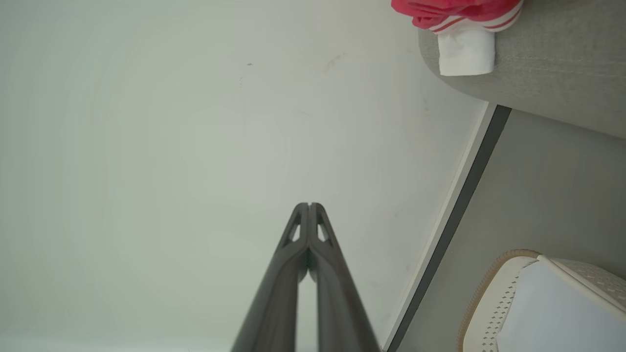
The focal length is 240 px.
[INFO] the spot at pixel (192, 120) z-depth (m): 0.49
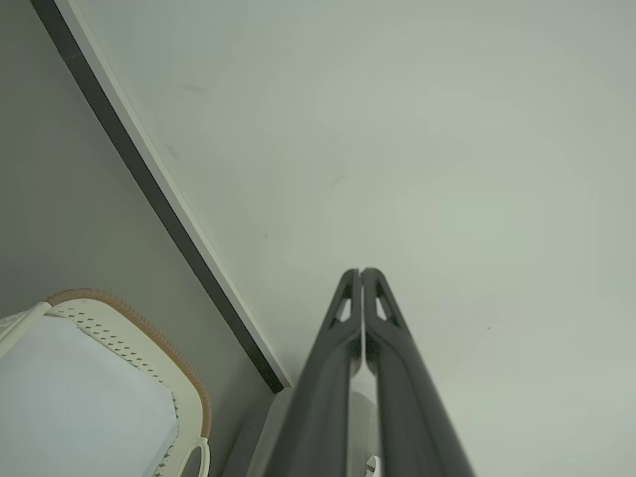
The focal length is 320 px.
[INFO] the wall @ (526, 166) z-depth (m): 0.50
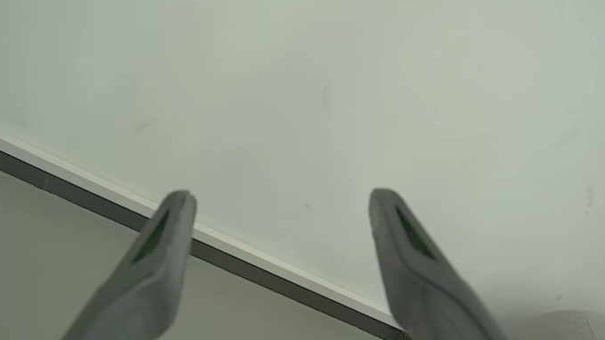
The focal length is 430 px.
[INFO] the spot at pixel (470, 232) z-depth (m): 0.71
